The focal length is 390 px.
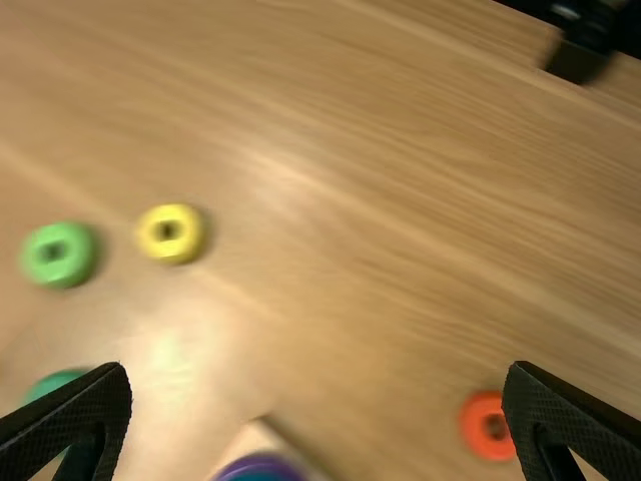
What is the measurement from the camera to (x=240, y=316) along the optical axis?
29.8 cm

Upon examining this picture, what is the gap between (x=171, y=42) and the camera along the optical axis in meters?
0.36

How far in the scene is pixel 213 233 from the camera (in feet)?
1.03

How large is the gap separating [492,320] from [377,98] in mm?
204

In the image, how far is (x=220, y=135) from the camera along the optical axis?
0.34 metres

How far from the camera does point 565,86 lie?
328 mm

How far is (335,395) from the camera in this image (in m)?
0.28

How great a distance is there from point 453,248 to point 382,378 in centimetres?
11.3

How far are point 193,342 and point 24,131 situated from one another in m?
0.25

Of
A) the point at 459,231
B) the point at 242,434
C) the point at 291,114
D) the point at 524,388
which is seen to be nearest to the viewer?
the point at 524,388

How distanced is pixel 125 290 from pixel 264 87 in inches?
8.22

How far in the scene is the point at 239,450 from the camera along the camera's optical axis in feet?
0.84

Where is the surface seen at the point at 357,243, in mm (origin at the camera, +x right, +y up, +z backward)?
(34, -1, -307)

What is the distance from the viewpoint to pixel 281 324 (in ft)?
0.97

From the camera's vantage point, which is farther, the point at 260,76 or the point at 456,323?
the point at 260,76

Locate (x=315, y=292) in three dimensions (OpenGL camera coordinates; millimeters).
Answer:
(1, -38, -299)

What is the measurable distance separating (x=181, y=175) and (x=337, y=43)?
7.22 inches

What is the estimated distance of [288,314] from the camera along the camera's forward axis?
29.7 centimetres

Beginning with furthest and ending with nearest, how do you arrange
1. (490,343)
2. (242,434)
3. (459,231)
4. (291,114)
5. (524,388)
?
1. (291,114)
2. (459,231)
3. (490,343)
4. (242,434)
5. (524,388)

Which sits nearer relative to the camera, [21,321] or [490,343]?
[490,343]

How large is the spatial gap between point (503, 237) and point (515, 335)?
7.4 cm

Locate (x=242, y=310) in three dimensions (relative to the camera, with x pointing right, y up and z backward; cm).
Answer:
(-5.5, -5.2, -29.9)

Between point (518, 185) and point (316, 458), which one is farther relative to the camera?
point (518, 185)
